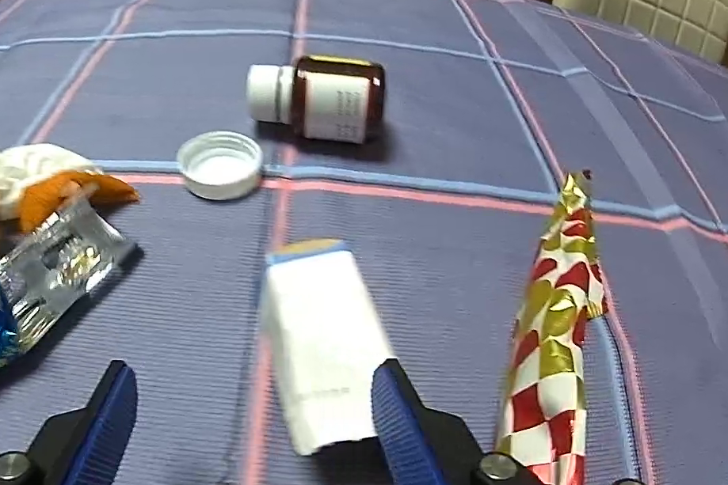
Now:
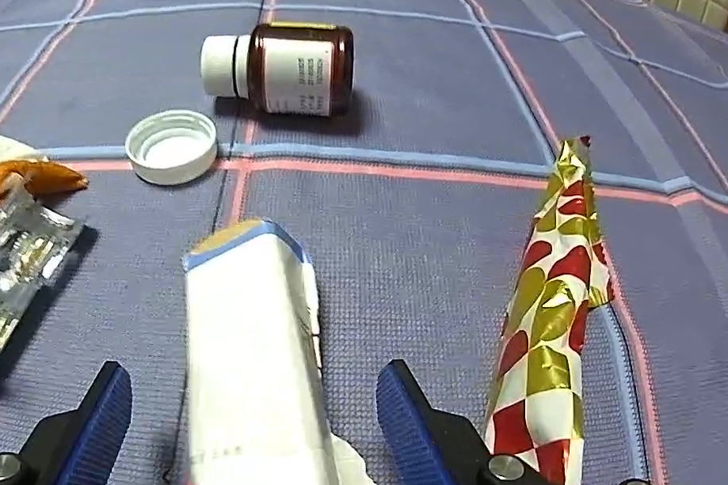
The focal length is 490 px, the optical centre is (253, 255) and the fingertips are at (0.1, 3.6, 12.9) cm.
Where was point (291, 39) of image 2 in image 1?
[331, 73]
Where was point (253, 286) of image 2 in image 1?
[332, 289]
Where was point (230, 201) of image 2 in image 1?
[275, 217]
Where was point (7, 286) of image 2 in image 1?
[52, 285]
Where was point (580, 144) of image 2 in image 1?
[582, 177]
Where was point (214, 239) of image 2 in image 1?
[293, 248]
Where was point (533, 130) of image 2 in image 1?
[540, 162]
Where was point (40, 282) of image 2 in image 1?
[82, 291]
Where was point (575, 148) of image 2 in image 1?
[578, 180]
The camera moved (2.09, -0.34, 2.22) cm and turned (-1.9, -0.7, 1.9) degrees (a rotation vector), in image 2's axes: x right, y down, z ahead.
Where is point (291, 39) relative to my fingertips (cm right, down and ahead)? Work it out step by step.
Same point in image 1: (331, 73)
Lens distortion: significant, but it mostly cancels in the depth
With the camera's turn undone = (331, 73) rotated by (1.9, 0.7, -1.9) degrees = (332, 51)
Disparity in x = 332 - 291 = 41 px
Pixels from centre = 332 - 253 = 79 px
Depth = (focal length * move right - pixels from centre * move ahead) / disparity = (490 * 2.09 - 79 * 2.22) / 41 = (1024.1 - 175.38) / 41 = 848.72 / 41 = 20.7 cm
Right of the camera: about 1.7 cm
Down from the camera: about -9.8 cm
From the fingertips = (right, down, depth) - fingertips = (1.7, -9.8, 20.7) - (0.1, 3.6, 12.9) = (1.6, -13.4, 7.8) cm
If I closed now, would that point be between the fingertips? no
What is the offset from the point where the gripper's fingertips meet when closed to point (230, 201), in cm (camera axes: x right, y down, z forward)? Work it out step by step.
Same point in image 1: (275, 217)
Lens distortion: small
With the camera's turn undone = (275, 217) rotated by (1.9, 0.7, -1.9) degrees = (280, 200)
Disparity in x = 280 - 230 = 50 px
Pixels from centre = 280 - 253 = 27 px
Depth = (focal length * move right - pixels from centre * move ahead) / disparity = (490 * 2.09 - 27 * 2.22) / 50 = (1024.1 - 59.94) / 50 = 964.16 / 50 = 19.3 cm
Right of the camera = (x - centre x) * depth / focal length = (230 - 253) * 19.3 / 490 = -0.9 cm
Down from the camera = (y - centre y) * depth / focal length = (201 - 255) * 19.3 / 490 = -2.1 cm
From the fingertips = (right, down, depth) - fingertips = (-0.9, -2.1, 19.3) - (0.1, 3.6, 12.9) = (-1.0, -5.7, 6.4) cm
If I closed now, would that point be between the fingertips? no
